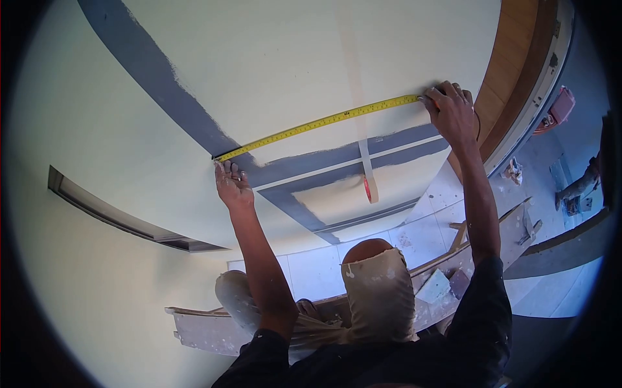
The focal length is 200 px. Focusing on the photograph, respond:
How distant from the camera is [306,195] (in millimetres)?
674

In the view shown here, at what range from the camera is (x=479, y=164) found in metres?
0.264

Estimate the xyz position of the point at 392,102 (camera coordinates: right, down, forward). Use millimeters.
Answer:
(162, -120, 361)

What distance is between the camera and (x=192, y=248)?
4.315 ft

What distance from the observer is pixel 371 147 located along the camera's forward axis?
48.7cm

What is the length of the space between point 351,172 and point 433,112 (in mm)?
311

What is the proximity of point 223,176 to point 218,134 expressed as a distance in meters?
0.088

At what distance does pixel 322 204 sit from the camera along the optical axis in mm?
779

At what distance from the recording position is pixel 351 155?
19.65 inches

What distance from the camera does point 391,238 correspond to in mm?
1543

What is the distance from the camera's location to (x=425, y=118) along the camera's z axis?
42.5cm

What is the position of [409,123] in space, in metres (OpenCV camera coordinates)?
(0.237, -0.097, 0.433)

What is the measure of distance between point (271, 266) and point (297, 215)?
484mm

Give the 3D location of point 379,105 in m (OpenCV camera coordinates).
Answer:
(0.135, -0.113, 0.365)

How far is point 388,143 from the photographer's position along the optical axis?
489 millimetres

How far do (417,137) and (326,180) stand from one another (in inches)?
11.77
